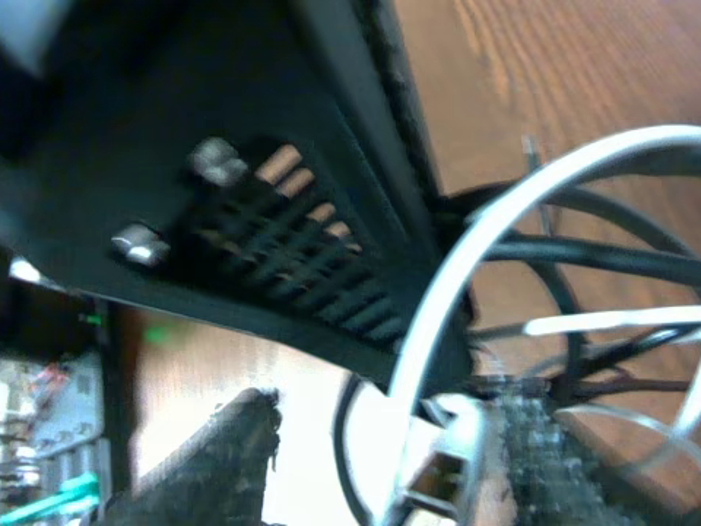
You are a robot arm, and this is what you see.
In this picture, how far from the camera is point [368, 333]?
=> Roughly 9.5 cm.
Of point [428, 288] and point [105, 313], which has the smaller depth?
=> Point [428, 288] is closer to the camera.
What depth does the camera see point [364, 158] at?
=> Somewhere near 6.5 cm.
